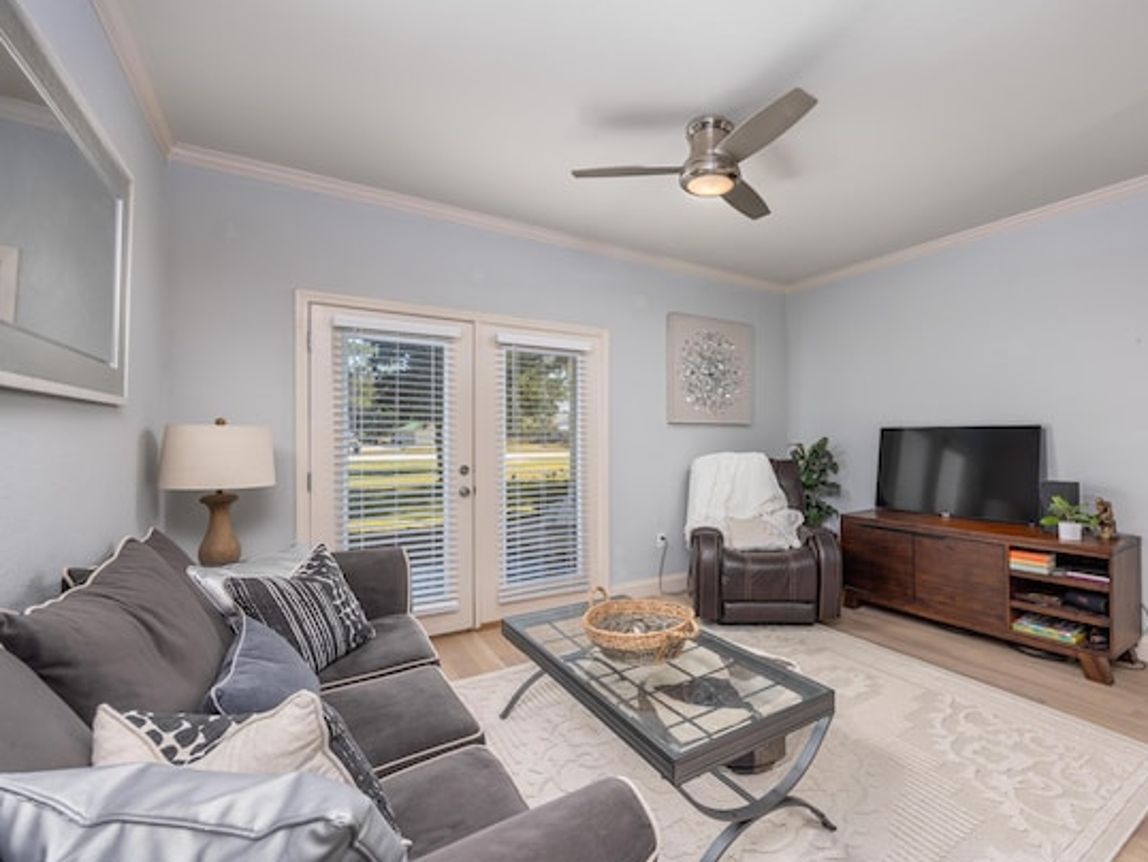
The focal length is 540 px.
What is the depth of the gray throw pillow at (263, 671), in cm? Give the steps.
Endpoints: (208, 692), (320, 691)
Actual size: about 23.2 cm
Size in pixels = sqrt((320 - 208)^2 + (692 - 691)^2) = 112 px
Distance from the camera = focal length * actual size / size in pixels = 540 * 23.2 / 112 = 111.9 cm
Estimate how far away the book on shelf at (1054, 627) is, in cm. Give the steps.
Endpoints: (1013, 620), (1087, 637)
Actual size: about 38.9 cm
Size in pixels = sqrt((1087 - 1013)^2 + (637 - 620)^2) = 76 px
Distance from the camera = focal length * actual size / size in pixels = 540 * 38.9 / 76 = 276.4 cm
